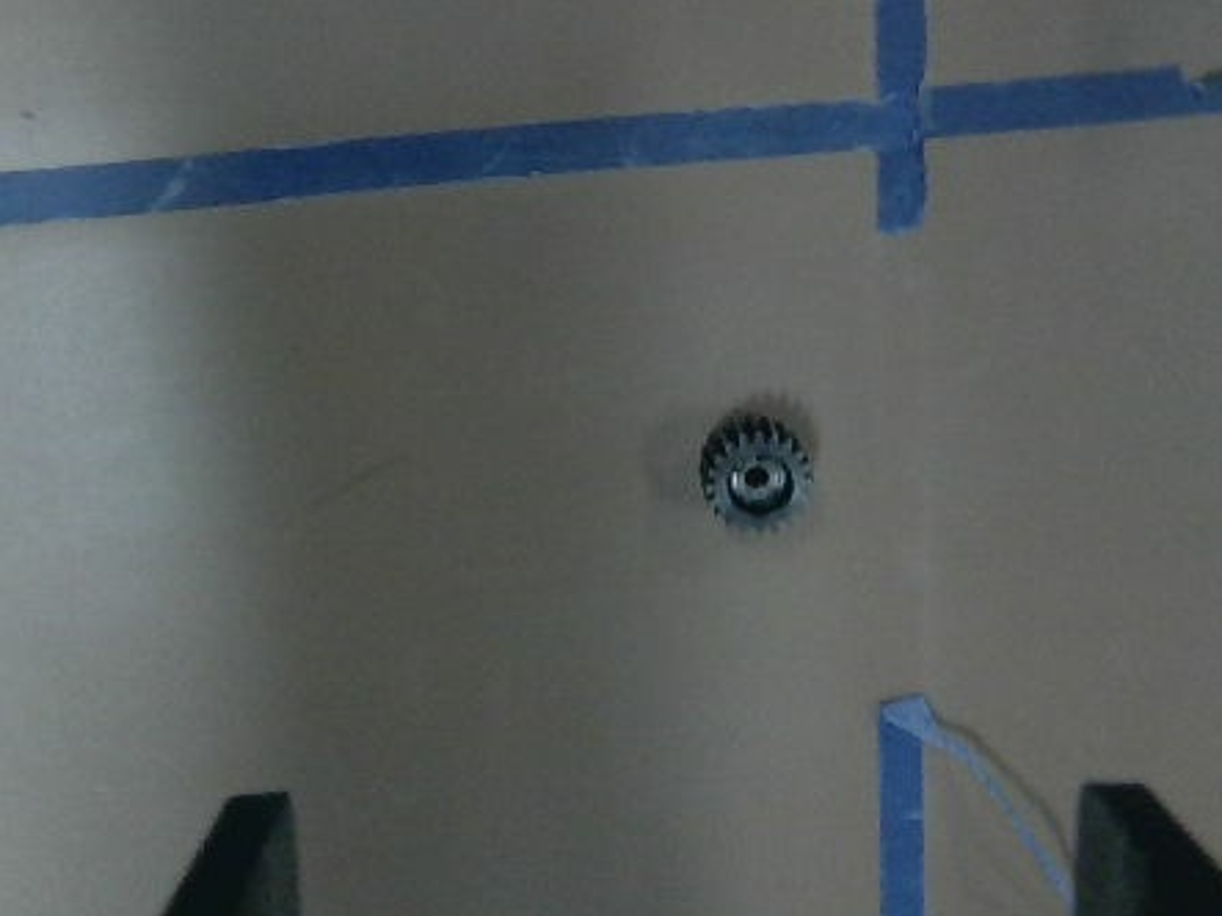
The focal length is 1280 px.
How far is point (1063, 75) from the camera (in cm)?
24.7
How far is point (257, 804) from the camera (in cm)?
14.1
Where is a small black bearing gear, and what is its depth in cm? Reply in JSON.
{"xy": [757, 475], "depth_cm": 26.3}
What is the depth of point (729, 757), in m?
0.282
